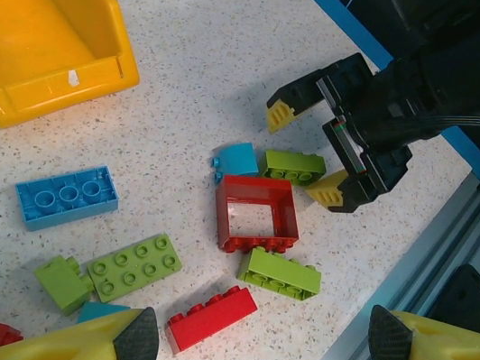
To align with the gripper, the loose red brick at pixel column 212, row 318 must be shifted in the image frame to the right.
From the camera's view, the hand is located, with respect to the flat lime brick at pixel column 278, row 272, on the left.
